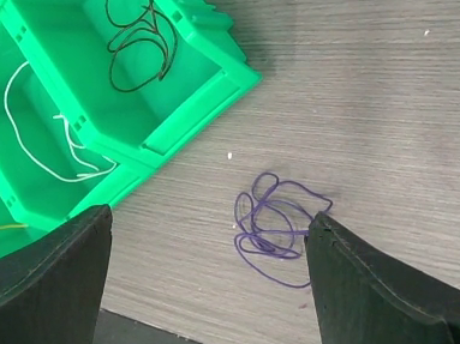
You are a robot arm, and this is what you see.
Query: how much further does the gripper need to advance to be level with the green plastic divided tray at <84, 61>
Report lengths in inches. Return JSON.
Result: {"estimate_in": 9.0}
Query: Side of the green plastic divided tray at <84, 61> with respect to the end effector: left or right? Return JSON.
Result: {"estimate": "left"}
